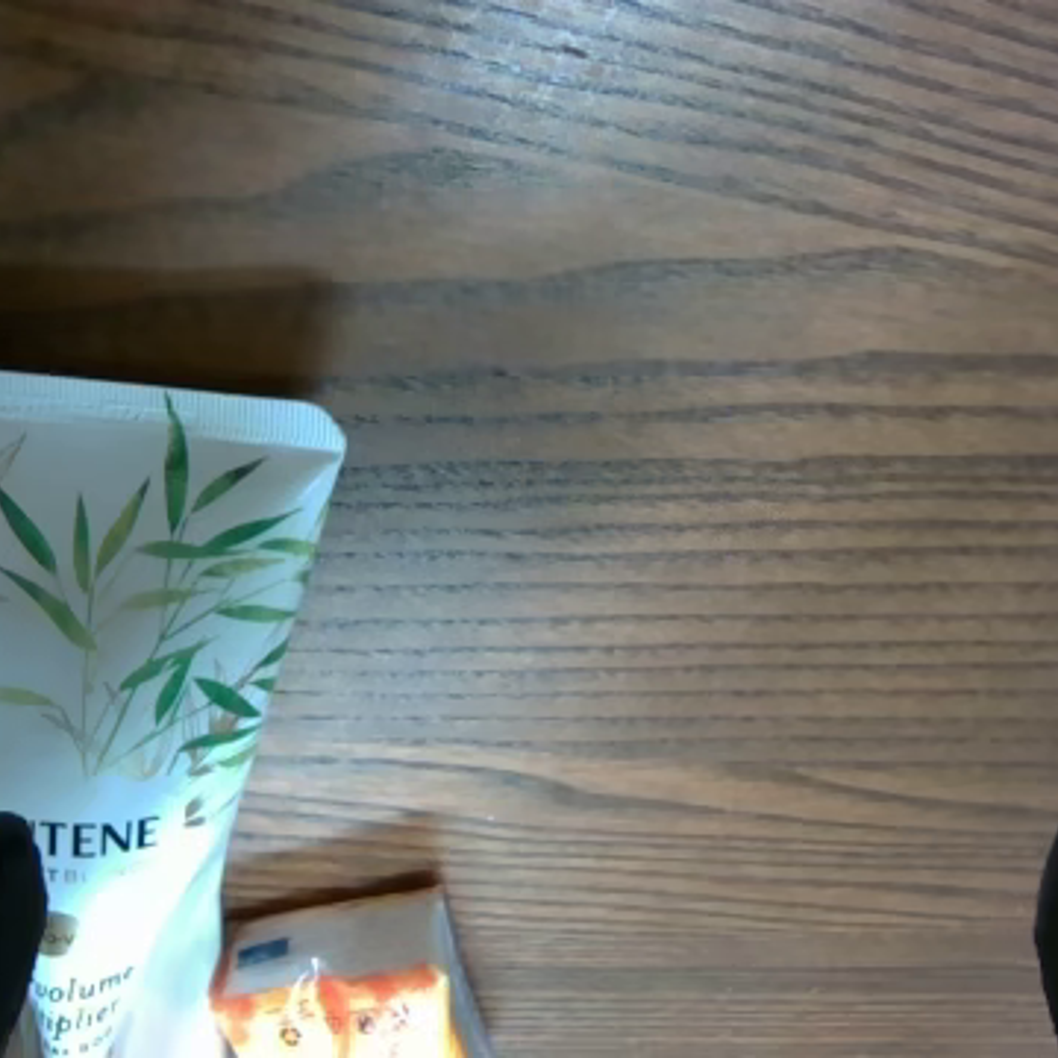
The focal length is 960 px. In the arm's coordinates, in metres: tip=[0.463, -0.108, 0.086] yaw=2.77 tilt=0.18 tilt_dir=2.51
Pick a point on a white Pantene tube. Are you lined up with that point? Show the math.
White Pantene tube: at (86, 515)
Going straight down, the gripper lands at: (435, 479)
Error right in the image: about -0.053 m
Error up in the image: about 0.009 m, after correcting for the viewing angle (in raw pixels, the point is below the landing spot)
Image right, in the arm's axes = (cos(yaw), sin(yaw)) = (cos(2.77), sin(2.77)) = (-0.932, 0.363)
Image up, in the arm's axes = (-sin(yaw), cos(yaw)) = (-0.363, -0.932)
Move = error right * image right + error up * image up = -0.053 * (-0.932, 0.363) + 0.009 * (-0.363, -0.932) = (0.046, -0.028) m
New position = tip + move = (0.463, -0.108) + (0.046, -0.028) = (0.509, -0.136) m
Length of the move = sqrt(0.046^2 + (-0.028)^2) = 0.054 m
Lined up (within 0.02 m)? 0.054 >= 0.02, so no
